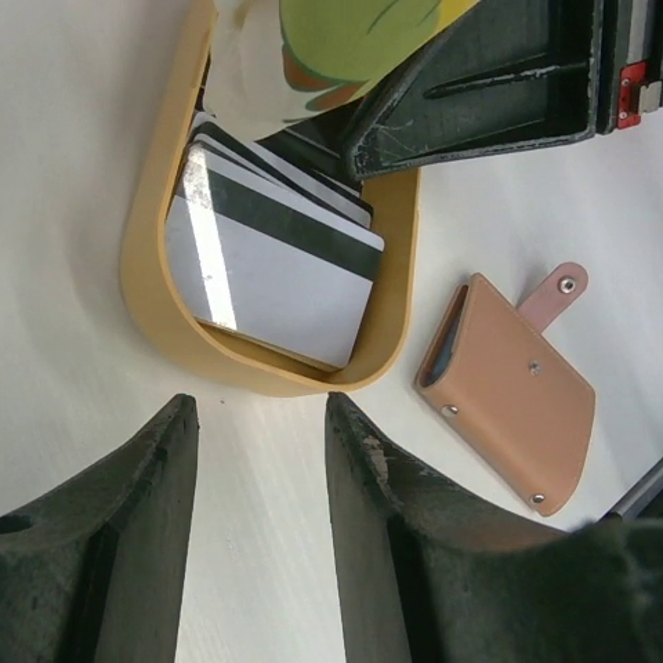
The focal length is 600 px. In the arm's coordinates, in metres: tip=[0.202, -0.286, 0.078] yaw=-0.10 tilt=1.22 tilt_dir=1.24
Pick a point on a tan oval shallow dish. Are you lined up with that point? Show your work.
Tan oval shallow dish: pixel (220, 355)
Spot straight below the gripper: (154, 433)
Gap right in the picture ≈ 0.001 m
Gap up in the picture ≈ 0.019 m
Picture right, in the arm's axes = (cos(yaw), sin(yaw)) = (cos(-0.10), sin(-0.10)) = (0.995, -0.100)
Picture up, in the arm's axes = (-sin(yaw), cos(yaw)) = (0.100, 0.995)
Move = gap right × picture right + gap up × picture up = 0.001 × (0.995, -0.100) + 0.019 × (0.100, 0.995) = (0.003, 0.019) m
Goal = tip + move = (0.202, -0.286) + (0.003, 0.019) = (0.205, -0.267) m
Length of the move = √(0.003² + 0.019²) = 0.019 m
Lined up (within 0.02 m)? 0.019 < 0.02, so yes
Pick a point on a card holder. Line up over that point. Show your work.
Card holder: pixel (500, 386)
Spot straight below the gripper: (154, 433)
Gap right in the picture ≈ 0.166 m
Gap up in the picture ≈ 0.029 m
Picture right, in the arm's axes = (cos(yaw), sin(yaw)) = (cos(-0.10), sin(-0.10)) = (0.995, -0.100)
Picture up, in the arm's axes = (-sin(yaw), cos(yaw)) = (0.100, 0.995)
Move = gap right × picture right + gap up × picture up = 0.166 × (0.995, -0.100) + 0.029 × (0.100, 0.995) = (0.168, 0.012) m
Goal = tip + move = (0.202, -0.286) + (0.168, 0.012) = (0.370, -0.274) m
Length of the move = √(0.168² + 0.012²) = 0.168 m
Lined up to begin with (within 0.02 m)? 0.168 ≥ 0.02, so no
